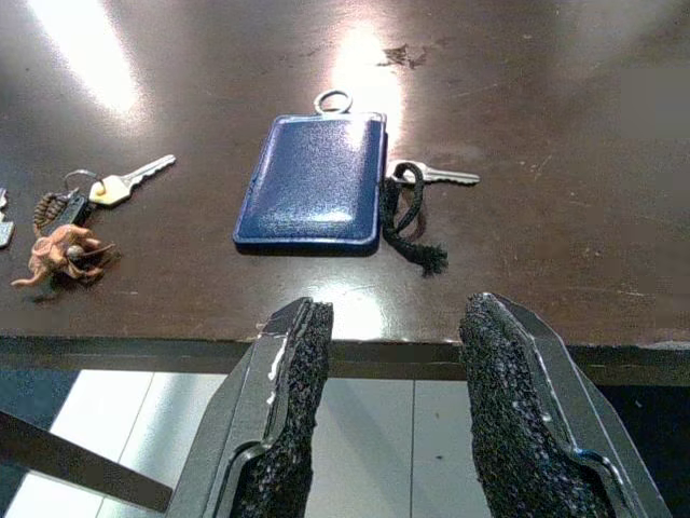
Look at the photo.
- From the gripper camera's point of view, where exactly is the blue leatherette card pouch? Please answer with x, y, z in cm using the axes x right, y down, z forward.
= (-2.1, -3.4, 22.2)
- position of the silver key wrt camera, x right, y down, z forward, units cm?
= (-13.6, -4.0, 24.6)
